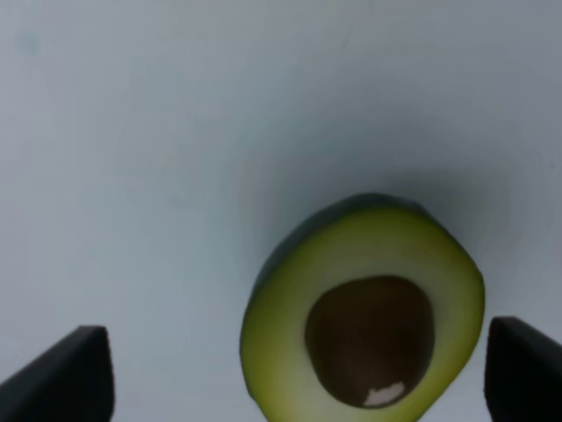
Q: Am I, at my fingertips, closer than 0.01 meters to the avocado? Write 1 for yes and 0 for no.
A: 0
